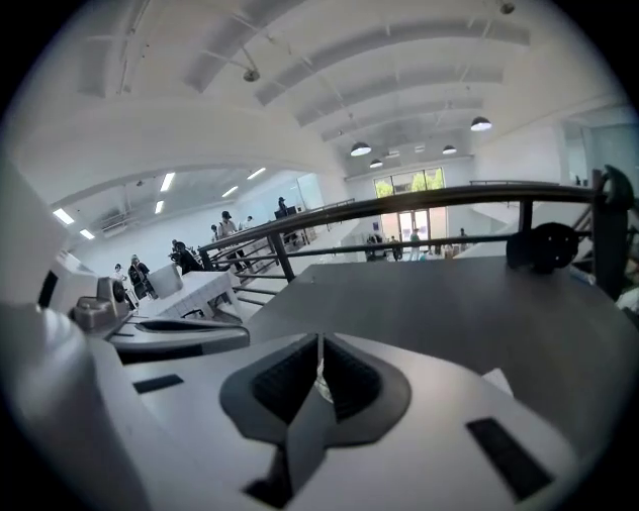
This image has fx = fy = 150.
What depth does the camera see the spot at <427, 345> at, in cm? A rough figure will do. approximately 24 cm
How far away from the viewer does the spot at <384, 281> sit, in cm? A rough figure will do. approximately 51 cm
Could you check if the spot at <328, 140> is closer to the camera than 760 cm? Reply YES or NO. YES
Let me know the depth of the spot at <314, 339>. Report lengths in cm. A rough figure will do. approximately 10 cm
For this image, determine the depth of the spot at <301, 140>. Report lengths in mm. approximately 3828 mm
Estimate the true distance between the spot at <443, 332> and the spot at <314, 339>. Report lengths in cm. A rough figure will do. approximately 32 cm
